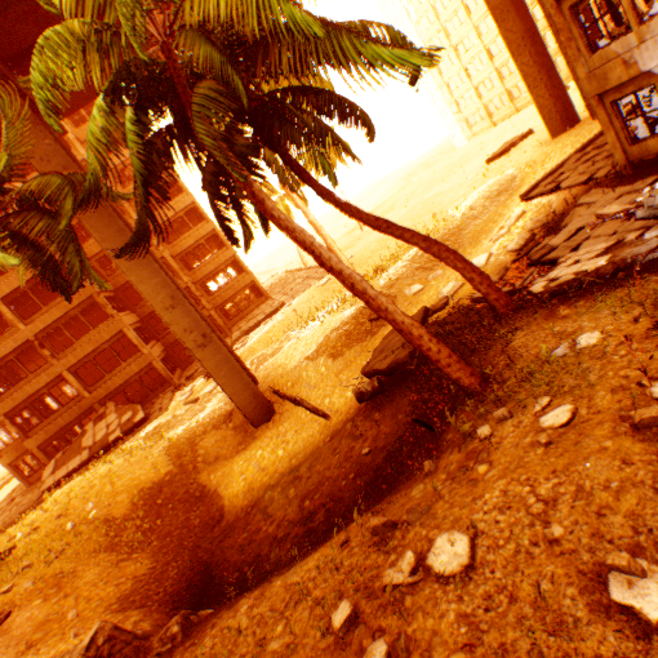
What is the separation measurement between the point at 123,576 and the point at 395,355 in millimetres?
10019

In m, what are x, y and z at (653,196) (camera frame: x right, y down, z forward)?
(5.63, -2.29, 7.19)

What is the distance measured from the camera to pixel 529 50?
23.1m

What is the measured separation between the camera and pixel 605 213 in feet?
37.9

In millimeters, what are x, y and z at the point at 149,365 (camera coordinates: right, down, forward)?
(-13048, 2673, 29885)

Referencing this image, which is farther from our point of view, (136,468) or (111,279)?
(111,279)

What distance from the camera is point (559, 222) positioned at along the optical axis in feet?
48.7

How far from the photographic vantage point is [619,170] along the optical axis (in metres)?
13.8

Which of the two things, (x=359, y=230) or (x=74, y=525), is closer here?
(x=74, y=525)

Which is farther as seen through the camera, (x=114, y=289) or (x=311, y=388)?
(x=114, y=289)

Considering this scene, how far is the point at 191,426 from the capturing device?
20529mm

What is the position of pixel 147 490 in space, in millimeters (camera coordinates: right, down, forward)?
(-7168, 6403, 16268)

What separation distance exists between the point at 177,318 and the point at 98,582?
937 cm

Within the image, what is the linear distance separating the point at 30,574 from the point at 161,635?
306 inches

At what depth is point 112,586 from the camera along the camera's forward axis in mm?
10852

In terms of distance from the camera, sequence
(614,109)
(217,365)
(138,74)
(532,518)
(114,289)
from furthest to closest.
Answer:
(114,289) → (217,365) → (614,109) → (138,74) → (532,518)

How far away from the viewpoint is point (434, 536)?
16.3ft

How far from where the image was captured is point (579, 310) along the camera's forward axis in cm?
763

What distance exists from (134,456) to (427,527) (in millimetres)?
18042

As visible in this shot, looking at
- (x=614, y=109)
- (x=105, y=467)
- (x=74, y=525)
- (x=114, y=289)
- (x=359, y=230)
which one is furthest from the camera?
(x=359, y=230)

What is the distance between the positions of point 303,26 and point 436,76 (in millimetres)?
69336

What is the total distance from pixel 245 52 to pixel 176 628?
12331 millimetres

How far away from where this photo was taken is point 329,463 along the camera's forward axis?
11881 mm
